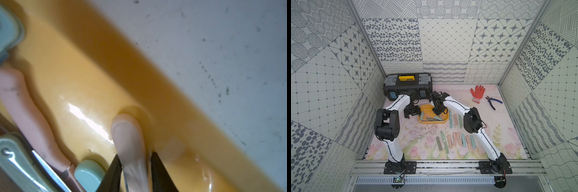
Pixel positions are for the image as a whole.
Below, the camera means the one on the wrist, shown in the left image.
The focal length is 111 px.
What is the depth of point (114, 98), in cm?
8.5
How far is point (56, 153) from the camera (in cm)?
9.0
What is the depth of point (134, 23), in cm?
7.3
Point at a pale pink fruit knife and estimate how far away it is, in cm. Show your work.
Position in the image: (127, 134)
Endpoints: (120, 159), (145, 153)
Apparent size = √((145 - 120)² + (159 - 153)²) = 26 px
Real size ≈ 2.0 cm
Depth = focal length × real size / apparent size = 111 × 2.0 / 26 = 8.5 cm
